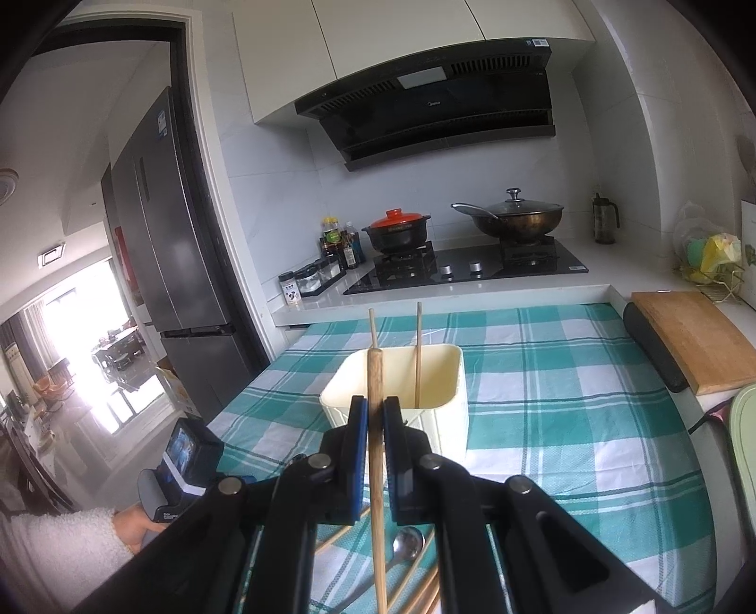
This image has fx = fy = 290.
Question: If each object's y is its pixel distance from the top edge of the image, which is nearer zero, the metal spoon at 408,542 or the round wooden chopstick at 418,346?
Answer: The round wooden chopstick.

Question: In a depth map coloured red for near and blue for far, would the round wooden chopstick at 418,346 be bluer than the metal spoon at 408,542?
Answer: Yes.

